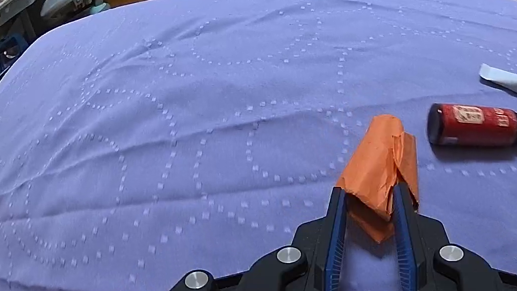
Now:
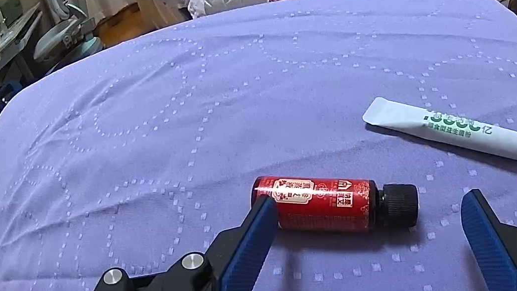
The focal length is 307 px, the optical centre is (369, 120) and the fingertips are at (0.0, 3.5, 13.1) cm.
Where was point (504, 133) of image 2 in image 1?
out of view
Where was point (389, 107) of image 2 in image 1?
[494, 70]
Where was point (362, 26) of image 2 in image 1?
[451, 12]
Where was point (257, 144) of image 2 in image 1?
[403, 82]
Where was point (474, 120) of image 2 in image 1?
out of view
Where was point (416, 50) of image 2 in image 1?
[496, 37]
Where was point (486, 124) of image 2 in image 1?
out of view
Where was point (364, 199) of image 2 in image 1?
[514, 121]
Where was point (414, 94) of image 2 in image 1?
[505, 66]
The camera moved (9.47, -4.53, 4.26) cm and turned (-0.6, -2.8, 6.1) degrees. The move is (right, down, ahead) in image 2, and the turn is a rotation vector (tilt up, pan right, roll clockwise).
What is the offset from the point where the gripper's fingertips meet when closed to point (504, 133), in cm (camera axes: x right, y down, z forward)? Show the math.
Same point in image 1: out of view, so can't triangulate
Depth ≈ 15.0 cm
Right of the camera ≈ 7.1 cm
Down from the camera ≈ 0.7 cm
From the fingertips = (right, down, depth) − fingertips = (7.1, 0.7, 15.0) − (0.0, 3.5, 13.1) = (7.1, -2.8, 1.9) cm
Between the fingers? no
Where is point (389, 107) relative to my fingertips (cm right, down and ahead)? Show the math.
Same point in image 1: (494, 70)
Lens distortion: too large to triangulate
Depth ≈ 17.7 cm
Right of the camera = (x − centre x) × depth / focal length = (389 − 369) × 17.7 / 307 = 1.2 cm
Down from the camera = (y − centre y) × depth / focal length = (107 − 120) × 17.7 / 307 = -0.7 cm
From the fingertips = (right, down, depth) − fingertips = (1.2, -0.7, 17.7) − (0.0, 3.5, 13.1) = (1.2, -4.2, 4.6) cm
Between the fingers? no
